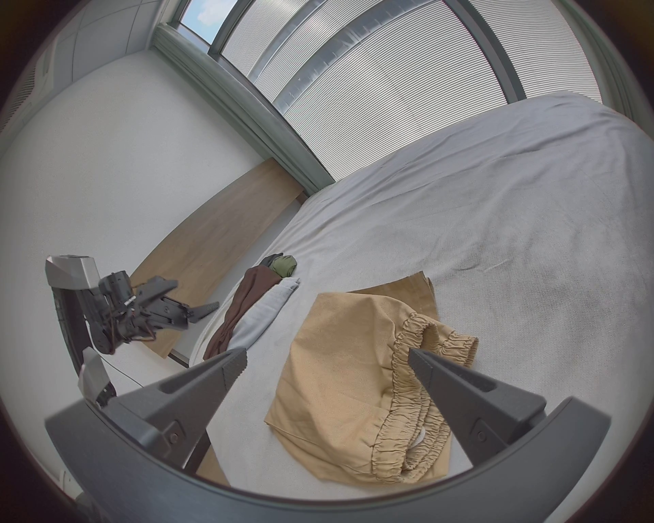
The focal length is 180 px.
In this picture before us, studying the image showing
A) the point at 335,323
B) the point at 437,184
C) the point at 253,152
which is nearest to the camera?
the point at 335,323

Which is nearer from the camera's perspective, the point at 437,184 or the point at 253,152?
the point at 437,184

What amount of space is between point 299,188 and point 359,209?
998mm

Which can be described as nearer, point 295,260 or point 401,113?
point 295,260

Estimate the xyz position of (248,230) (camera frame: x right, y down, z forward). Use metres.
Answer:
(-0.505, -0.202, 1.074)

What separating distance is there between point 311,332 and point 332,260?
0.740 ft

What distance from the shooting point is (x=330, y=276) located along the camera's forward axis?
0.41 meters

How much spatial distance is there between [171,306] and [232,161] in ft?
4.29

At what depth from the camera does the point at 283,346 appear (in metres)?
0.35

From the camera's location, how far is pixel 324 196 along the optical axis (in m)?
1.13

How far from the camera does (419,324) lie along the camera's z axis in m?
0.15

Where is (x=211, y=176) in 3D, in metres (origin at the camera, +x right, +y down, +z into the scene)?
(-0.789, -0.586, 1.010)

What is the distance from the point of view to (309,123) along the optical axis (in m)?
1.10

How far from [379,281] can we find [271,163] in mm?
1385

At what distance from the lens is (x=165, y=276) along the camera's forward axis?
71.3 cm

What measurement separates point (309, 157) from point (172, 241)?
107.4 cm

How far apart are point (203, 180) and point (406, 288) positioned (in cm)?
132.3

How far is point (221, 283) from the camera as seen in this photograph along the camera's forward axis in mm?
929

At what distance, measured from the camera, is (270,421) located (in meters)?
0.21

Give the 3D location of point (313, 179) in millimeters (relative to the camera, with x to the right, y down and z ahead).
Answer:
(-102, -651, 1328)

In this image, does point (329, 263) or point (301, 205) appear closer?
point (329, 263)

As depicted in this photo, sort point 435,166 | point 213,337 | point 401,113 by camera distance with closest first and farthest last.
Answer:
point 435,166, point 213,337, point 401,113

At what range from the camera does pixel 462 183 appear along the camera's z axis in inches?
12.35
